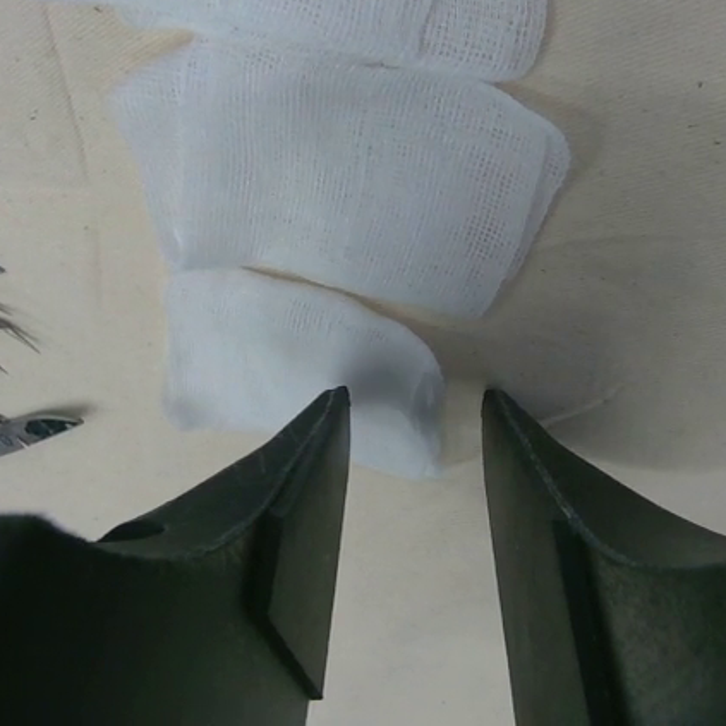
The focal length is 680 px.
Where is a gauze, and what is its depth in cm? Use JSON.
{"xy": [260, 344], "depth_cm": 15.5}
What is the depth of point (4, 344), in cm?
18.3
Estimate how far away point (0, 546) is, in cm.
3.4
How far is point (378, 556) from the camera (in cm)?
19.6
